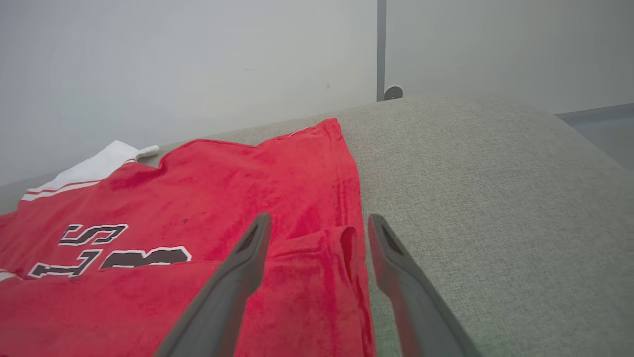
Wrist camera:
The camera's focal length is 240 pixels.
| spatial distance the surface at <68, 234> to the surface at <541, 79> (mm) | 905 |
| direct distance the surface at <472, 204>–the surface at <280, 45> (mm) | 411 |
| the surface at <155, 259> observed depth (mm) | 197 |
| camera range to the surface at <68, 234> (mm) | 229 |
| the surface at <541, 79> z-depth (mm) | 567 |
| the surface at <72, 276> distance from viewpoint (mm) | 194 |
| estimated depth of the surface at <280, 45> (mm) | 446 |
